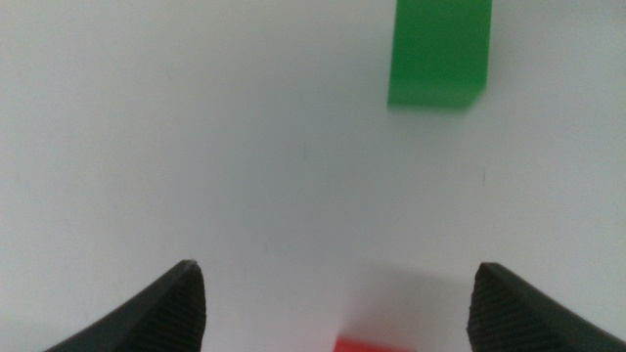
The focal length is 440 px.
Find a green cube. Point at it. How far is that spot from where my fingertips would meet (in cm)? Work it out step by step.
Where the fingertips would meet: pixel (337, 292), depth ≈ 11.9 cm
Green cube: pixel (440, 55), depth ≈ 23.1 cm
Forward = object depth − fingertip depth = 23.1 − 11.9 = 11.2 cm
Right of the fingertips ≈ 6.0 cm
Down from the fingertips ≈ -9.4 cm
Distance = √(forward² + right² + down²) = √(11.2² + 6.0² + (-9.4)²) = 15.8 cm
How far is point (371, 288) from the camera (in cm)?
27.7
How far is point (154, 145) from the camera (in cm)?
30.4
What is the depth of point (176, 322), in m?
0.098
